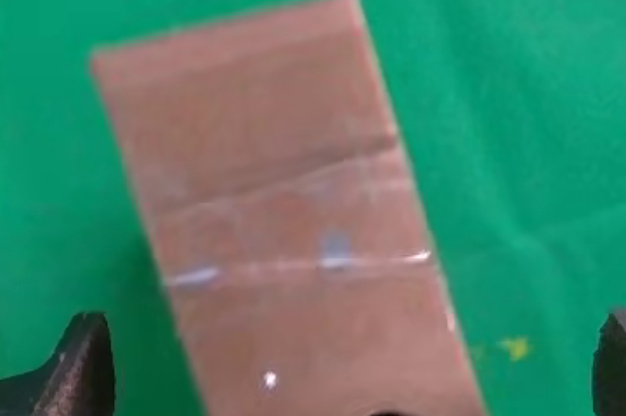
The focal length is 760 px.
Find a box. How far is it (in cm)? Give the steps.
Position in the image: (297, 217)
Edge pixels: (199, 387), (452, 308)
Apparent span = sqrt((452 - 199)^2 + (387 - 308)^2) = 265 px
Real span ≈ 5.1 cm
Distance = focal length * real span / apparent span = 760 * 5.1 / 265 = 14.6 cm
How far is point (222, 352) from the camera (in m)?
0.141
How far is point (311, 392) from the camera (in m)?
0.144
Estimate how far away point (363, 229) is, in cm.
14.3
